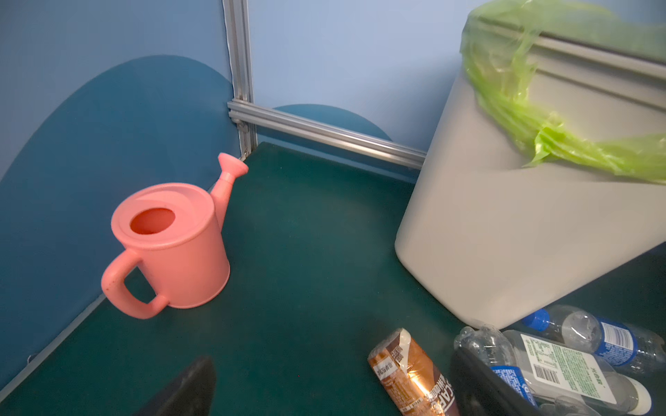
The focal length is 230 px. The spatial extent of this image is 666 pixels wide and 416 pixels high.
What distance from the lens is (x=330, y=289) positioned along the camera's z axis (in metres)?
0.347

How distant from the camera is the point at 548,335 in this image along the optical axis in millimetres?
332

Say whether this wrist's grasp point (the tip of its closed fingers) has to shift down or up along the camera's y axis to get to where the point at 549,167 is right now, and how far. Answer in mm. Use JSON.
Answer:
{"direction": "up", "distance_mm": 98}

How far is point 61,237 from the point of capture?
0.870 feet

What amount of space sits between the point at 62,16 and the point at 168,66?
0.408 ft

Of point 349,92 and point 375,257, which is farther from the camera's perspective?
point 349,92

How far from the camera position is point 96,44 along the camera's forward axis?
256 millimetres

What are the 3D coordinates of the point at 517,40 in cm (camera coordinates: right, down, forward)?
(13.6, -12.8, 16.8)

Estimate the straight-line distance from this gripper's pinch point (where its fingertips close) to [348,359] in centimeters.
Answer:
21.8

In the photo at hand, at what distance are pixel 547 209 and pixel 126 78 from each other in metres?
0.483

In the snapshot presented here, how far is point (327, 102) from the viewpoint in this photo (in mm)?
504

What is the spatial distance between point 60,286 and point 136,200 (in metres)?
0.152

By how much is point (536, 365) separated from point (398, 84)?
463 mm

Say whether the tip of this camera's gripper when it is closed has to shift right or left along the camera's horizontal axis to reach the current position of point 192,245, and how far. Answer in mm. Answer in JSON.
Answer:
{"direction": "left", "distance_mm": 139}

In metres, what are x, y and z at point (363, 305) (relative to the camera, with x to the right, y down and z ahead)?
(0.051, 0.103, 0.339)

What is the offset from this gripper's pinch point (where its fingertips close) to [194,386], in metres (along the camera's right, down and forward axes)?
(-0.044, -0.003, -0.017)

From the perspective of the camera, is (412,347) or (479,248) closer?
(412,347)

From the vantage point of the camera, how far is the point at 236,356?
271mm

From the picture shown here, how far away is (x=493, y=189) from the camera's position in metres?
0.231

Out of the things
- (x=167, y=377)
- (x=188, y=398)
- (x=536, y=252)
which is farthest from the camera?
(x=167, y=377)

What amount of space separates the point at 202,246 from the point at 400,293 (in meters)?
0.281

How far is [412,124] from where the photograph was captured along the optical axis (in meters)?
0.488

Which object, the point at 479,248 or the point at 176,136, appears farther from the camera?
the point at 176,136

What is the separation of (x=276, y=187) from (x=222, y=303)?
0.247 m

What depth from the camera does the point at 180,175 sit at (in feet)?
1.361

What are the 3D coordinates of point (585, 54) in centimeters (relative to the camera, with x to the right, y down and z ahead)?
(16.4, -10.6, 15.0)

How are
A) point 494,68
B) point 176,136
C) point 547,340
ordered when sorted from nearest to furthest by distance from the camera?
point 494,68 → point 547,340 → point 176,136
